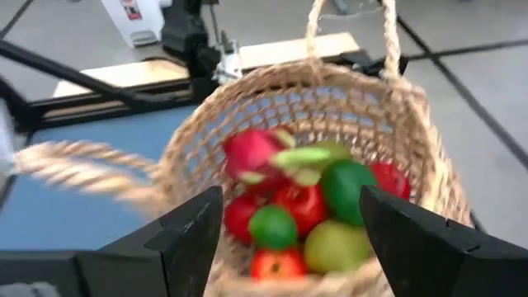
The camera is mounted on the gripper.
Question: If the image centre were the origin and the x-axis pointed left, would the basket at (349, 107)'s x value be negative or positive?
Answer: Negative

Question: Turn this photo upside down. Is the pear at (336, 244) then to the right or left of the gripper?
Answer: Left

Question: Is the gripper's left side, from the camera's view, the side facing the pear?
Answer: No

